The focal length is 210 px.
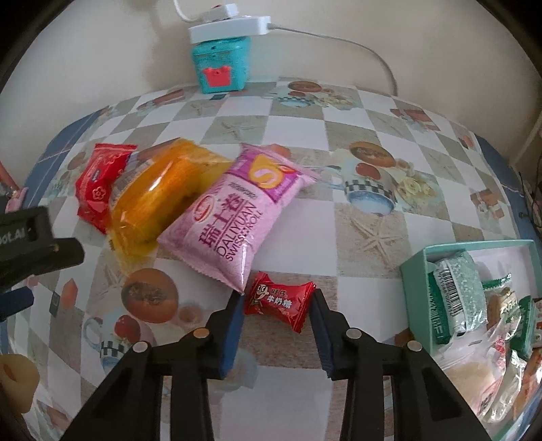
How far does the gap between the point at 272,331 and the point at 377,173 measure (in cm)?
16.9

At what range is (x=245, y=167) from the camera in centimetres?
13.2

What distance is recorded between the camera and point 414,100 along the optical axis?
278 mm

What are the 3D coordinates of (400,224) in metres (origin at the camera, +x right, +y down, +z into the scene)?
(0.108, -0.012, 0.155)

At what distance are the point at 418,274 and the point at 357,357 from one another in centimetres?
8.2

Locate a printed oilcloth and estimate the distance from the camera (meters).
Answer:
(355, 112), 0.233 meters

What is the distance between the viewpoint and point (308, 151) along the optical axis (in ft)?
0.62

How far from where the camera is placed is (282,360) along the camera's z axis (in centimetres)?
11.2

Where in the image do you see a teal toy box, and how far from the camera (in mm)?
(221, 64), 212 mm

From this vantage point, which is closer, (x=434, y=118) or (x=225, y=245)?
(x=225, y=245)

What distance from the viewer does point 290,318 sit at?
108 mm

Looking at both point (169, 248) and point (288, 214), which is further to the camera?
point (288, 214)

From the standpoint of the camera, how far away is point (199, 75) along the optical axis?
0.23 metres

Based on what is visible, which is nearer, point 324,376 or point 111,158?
point 324,376

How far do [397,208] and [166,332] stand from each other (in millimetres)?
210

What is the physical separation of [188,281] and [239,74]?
29.3cm

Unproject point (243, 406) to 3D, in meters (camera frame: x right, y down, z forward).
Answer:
(-0.019, 0.104, 0.097)

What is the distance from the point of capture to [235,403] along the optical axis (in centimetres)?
9.8

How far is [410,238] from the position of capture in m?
0.15
